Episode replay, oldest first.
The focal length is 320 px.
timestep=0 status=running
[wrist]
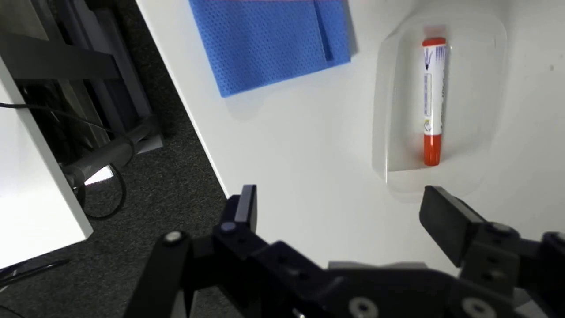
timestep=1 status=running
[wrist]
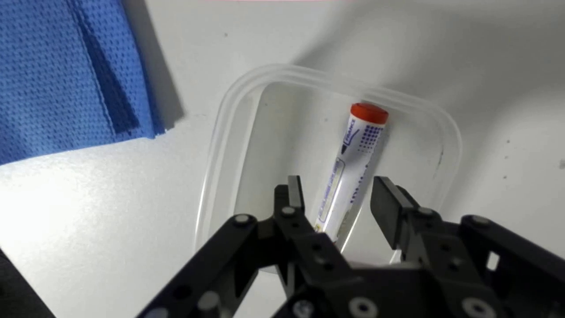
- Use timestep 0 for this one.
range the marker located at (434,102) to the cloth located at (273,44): 17 centimeters
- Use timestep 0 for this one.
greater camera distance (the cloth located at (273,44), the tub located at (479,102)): the tub
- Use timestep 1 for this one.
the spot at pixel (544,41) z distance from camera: 18 centimeters
